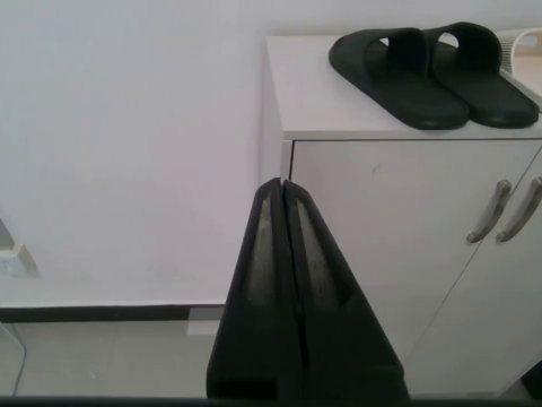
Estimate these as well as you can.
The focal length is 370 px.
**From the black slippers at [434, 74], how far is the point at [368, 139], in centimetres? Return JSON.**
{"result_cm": 13.2}

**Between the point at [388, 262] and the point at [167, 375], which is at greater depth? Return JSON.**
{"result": "point at [167, 375]"}

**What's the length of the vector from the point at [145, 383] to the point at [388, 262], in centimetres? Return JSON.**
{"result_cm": 68.7}

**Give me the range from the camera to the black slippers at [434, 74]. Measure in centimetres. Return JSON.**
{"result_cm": 40.0}

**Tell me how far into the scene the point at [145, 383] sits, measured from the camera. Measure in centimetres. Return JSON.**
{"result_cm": 85.3}

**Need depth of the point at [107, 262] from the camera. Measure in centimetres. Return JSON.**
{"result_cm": 81.4}

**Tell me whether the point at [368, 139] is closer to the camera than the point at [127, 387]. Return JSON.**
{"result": true}

